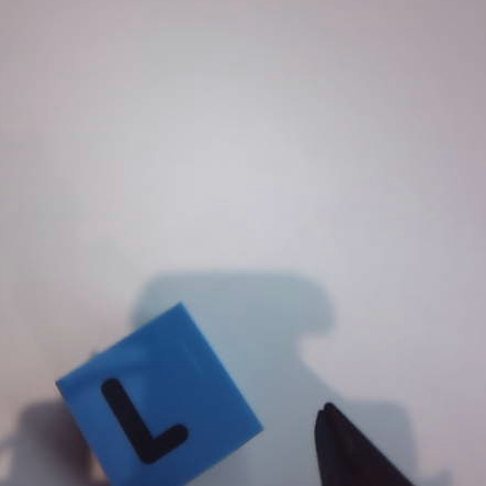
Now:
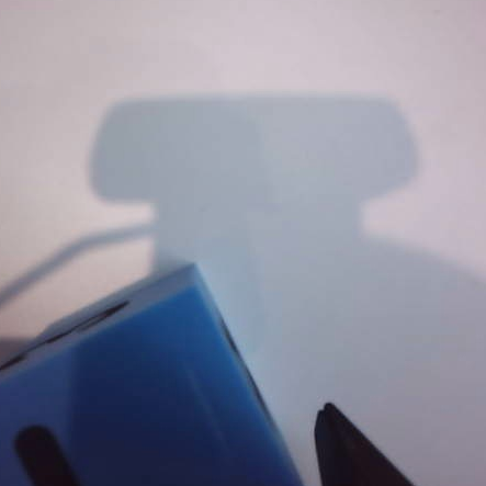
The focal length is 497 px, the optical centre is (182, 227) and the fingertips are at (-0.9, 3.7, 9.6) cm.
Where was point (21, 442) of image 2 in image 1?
[105, 389]
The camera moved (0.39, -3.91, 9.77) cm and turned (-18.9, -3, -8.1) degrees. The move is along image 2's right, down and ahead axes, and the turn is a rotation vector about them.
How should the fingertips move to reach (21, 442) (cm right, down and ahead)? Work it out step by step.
In image 1: (105, 389)
Lens distortion: small
With the camera's turn undone = (105, 389) rotated by (18.9, 3, 8.1) degrees = (125, 210)
Shift in y = 210 - 442 = -232 px
Pixels from centre = 210 - 227 = -17 px
Depth = (focal length * move down - pixels from centre * move ahead) / shift = (497 * (-3.91) - (-17) * 9.77) / (-232) = (-1943.27 - (-166.09)) / (-232) = -1777.18 / (-232) = 7.7 cm
Right of the camera = (x - centre x) * depth / focal length = (21 - 182) * 7.7 / 497 = -2.5 cm
Down from the camera = (y - centre y) * depth / focal length = (442 - 227) * 7.7 / 497 = 3.3 cm
Offset = (right, down, depth) - fingertips = (-2.5, 3.3, 7.7) - (-0.9, 3.7, 9.6) = (-1.6, -0.4, -1.9) cm
Between the fingers? maybe
